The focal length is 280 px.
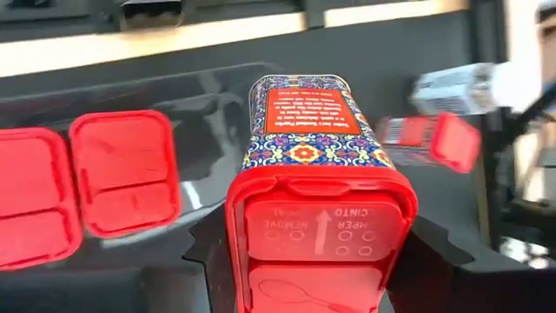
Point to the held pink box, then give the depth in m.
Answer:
(306,130), 0.081 m

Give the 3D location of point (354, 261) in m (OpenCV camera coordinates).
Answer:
(0.020, 0.027, 0.073)

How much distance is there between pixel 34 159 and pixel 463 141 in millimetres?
337

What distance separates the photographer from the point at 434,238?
0.070m

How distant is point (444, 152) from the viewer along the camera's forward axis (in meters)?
0.272

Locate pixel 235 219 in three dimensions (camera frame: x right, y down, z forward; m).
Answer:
(-0.010, 0.015, 0.068)

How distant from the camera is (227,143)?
0.259 meters

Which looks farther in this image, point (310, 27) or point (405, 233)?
point (310, 27)

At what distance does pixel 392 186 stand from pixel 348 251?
0.020 m

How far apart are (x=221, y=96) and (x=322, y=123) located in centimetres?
18.4

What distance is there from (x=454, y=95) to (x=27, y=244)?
1.227 feet

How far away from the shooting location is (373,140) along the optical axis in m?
0.081

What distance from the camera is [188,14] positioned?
234mm

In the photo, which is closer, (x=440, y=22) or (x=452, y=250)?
(x=452, y=250)

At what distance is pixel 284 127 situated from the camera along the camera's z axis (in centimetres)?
8.4

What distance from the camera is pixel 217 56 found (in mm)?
247

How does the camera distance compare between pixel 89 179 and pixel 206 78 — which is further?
pixel 206 78

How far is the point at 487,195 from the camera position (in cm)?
45.4
